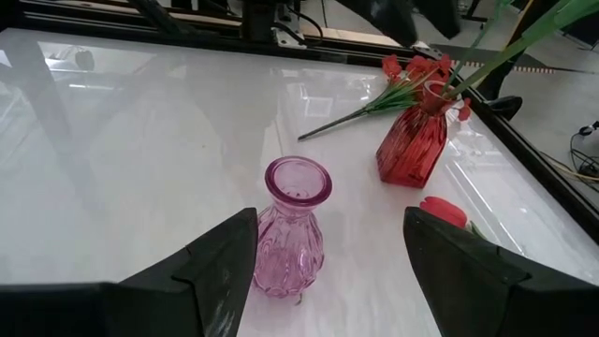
1. With x increasing to the right across the image, is the x-coordinate of the red vase seen at 413,145 less than that of the pink vase seen at 290,256?
no
2. Flicking between left and right images of a stereo camera here, which would appear to jump less: the pink vase seen at 290,256 or the red vase seen at 413,145?
the red vase
3. Would turning the camera to the left make the red vase seen at 413,145 drift toward the edge of the frame?
yes
4. If you set aside whichever of the red vase seen at 413,145 and the pink vase seen at 290,256 is farther from the camera, is the pink vase seen at 290,256 what remains?
yes
